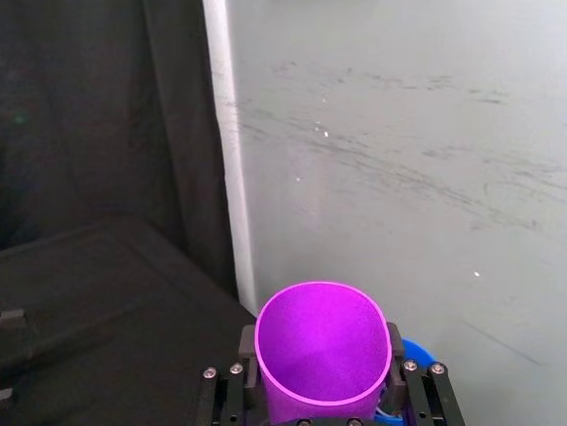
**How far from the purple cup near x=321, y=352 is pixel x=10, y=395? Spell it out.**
Twelve inches.

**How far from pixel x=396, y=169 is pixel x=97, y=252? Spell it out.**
Twenty-two inches.

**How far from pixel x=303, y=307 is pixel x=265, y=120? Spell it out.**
Twenty-nine inches.

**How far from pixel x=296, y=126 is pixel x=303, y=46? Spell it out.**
Six inches.

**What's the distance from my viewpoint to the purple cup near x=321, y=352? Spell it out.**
Seven inches.

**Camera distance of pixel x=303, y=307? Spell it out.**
Seven inches.

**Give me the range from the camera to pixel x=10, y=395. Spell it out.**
Twelve inches.

